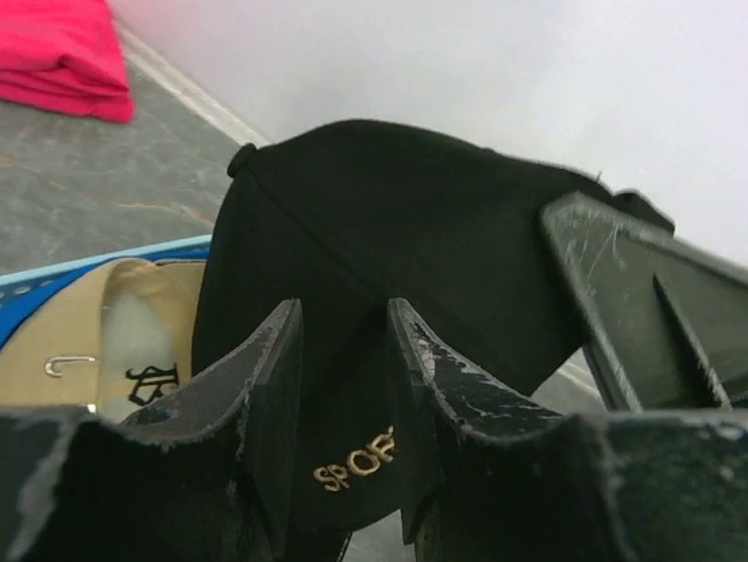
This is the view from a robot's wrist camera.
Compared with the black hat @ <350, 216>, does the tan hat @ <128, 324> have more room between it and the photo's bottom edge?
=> no
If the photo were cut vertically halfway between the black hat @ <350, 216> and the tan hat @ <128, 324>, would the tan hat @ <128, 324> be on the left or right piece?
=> left
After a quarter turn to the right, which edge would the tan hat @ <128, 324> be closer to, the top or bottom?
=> top
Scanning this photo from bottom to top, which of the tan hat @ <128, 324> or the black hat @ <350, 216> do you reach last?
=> the black hat
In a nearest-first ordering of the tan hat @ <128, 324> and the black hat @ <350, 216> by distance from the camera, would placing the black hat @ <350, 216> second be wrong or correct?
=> wrong
